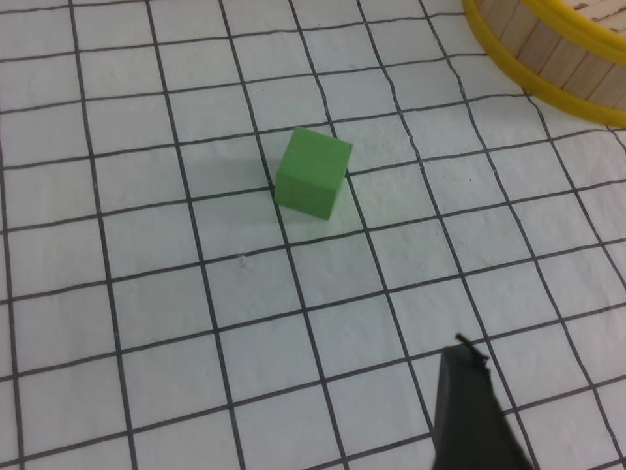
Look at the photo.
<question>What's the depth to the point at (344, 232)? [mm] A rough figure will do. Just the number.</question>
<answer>343</answer>
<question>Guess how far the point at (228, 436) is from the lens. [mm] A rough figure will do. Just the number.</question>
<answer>287</answer>
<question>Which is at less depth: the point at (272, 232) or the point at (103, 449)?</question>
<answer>point at (103, 449)</answer>
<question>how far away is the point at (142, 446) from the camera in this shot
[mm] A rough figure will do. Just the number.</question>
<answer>282</answer>
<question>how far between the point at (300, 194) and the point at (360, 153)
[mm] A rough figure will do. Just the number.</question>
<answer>61</answer>
